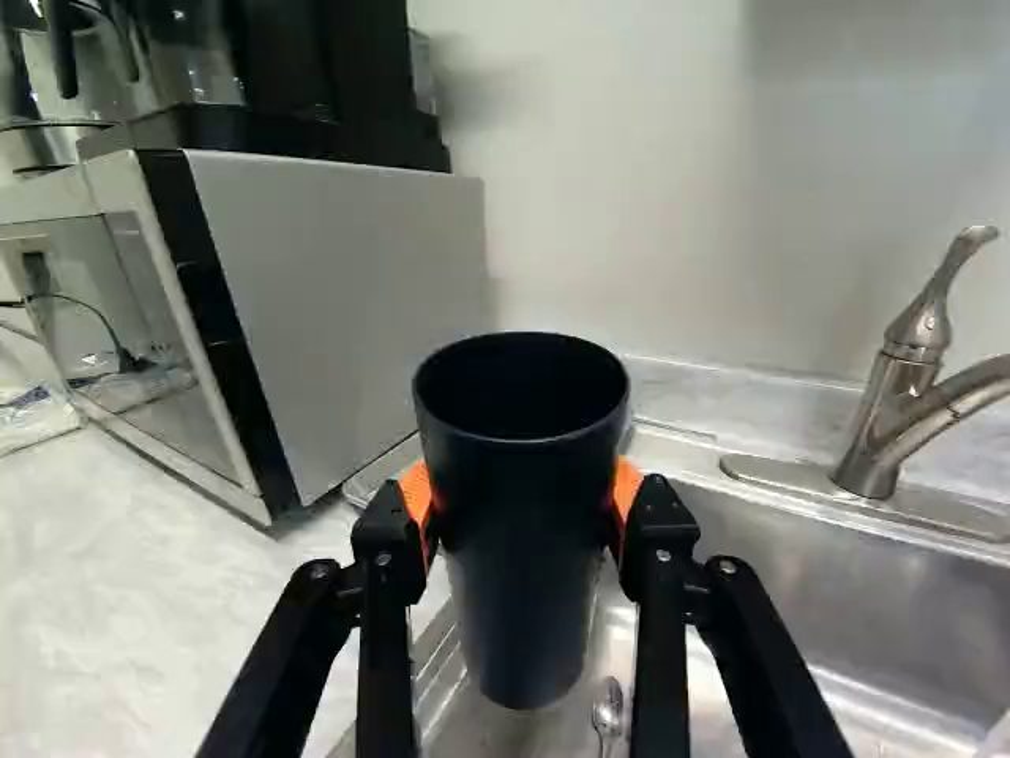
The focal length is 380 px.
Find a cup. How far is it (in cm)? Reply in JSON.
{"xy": [521, 409], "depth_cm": 18.4}
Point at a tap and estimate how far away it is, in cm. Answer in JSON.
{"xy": [906, 409], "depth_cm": 32.2}
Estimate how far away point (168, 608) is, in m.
0.297
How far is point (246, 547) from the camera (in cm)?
35.1
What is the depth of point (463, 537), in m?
0.130
